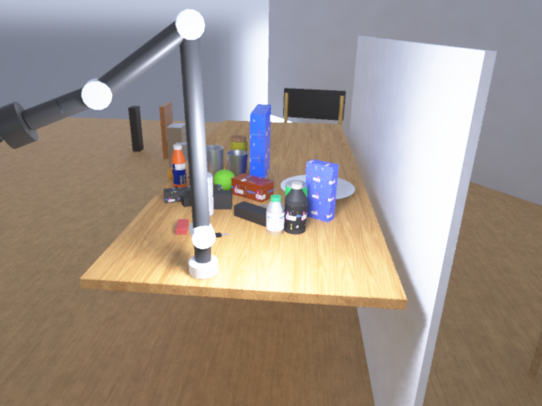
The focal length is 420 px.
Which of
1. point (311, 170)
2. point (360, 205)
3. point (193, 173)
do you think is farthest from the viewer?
point (360, 205)

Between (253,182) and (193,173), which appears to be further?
(253,182)

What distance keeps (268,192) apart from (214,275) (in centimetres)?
51.7

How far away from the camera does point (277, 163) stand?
187.1 centimetres

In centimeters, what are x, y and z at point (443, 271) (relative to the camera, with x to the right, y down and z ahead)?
(36.1, 14.4, 89.6)

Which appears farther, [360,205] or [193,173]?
[360,205]

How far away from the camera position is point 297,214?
119.8cm

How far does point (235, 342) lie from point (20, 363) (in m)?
0.839

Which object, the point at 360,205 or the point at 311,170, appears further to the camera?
the point at 360,205

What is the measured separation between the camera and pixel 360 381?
5.261 ft

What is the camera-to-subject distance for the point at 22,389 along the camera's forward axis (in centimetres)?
152.4

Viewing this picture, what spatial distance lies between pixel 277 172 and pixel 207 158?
297 millimetres

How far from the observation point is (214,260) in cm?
100.6

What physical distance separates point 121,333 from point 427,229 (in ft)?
4.569

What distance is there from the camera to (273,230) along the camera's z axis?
120.7cm

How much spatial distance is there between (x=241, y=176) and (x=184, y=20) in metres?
0.763

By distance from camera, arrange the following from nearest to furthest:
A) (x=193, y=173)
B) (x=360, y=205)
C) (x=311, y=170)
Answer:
(x=193, y=173), (x=311, y=170), (x=360, y=205)

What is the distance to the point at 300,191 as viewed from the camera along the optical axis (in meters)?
1.192

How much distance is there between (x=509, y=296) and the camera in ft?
7.058

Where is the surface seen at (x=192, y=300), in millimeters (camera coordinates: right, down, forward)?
(-381, 474, 2047)

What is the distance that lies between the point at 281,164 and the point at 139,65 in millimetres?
1096

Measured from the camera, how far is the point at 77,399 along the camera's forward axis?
1491mm

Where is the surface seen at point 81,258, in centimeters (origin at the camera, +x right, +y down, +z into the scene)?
(-107.8, 31.8, 239.0)
